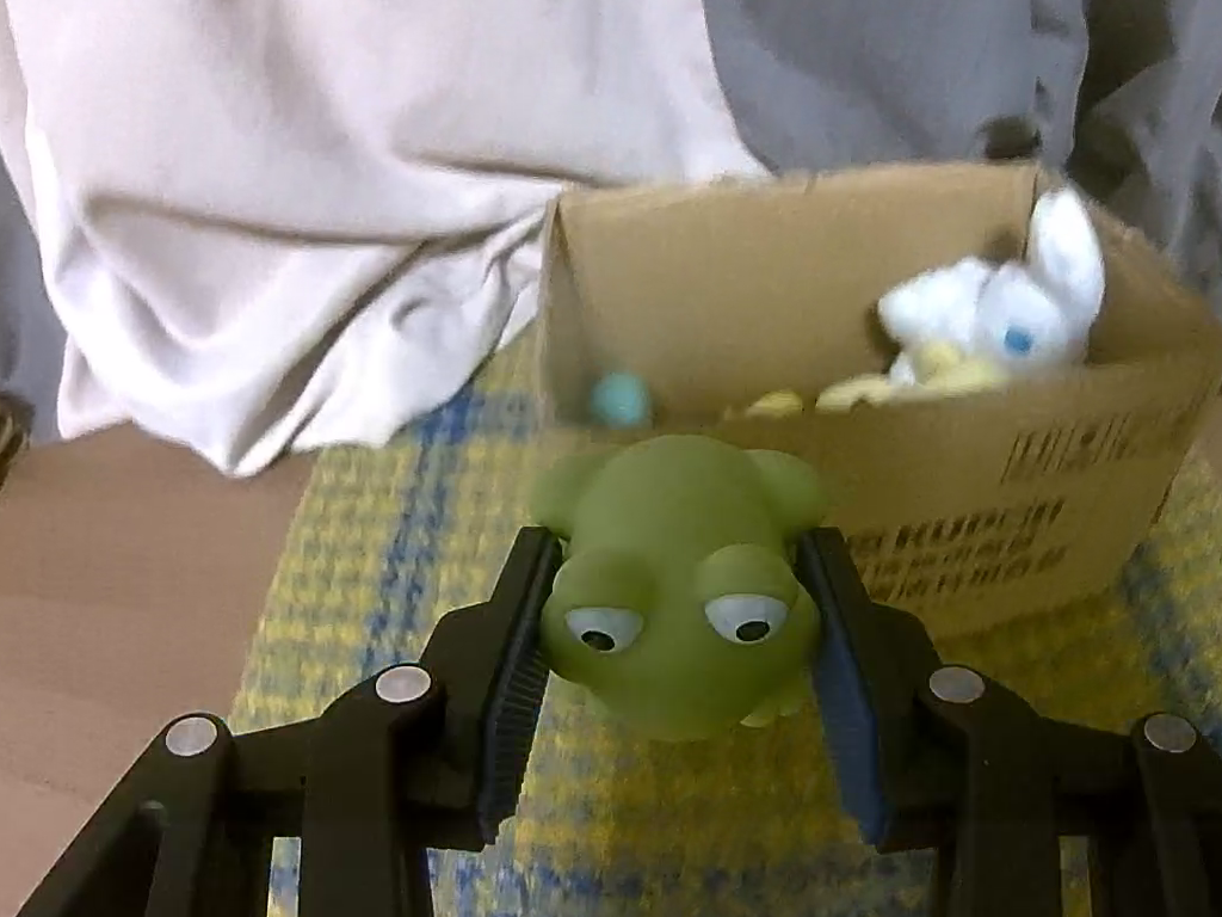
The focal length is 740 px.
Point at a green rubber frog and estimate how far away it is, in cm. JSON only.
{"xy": [676, 603], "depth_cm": 8.9}
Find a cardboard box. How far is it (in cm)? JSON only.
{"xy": [1045, 508], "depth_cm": 23.0}
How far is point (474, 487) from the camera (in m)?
0.379
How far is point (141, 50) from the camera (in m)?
0.243
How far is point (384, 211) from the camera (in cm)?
38.8
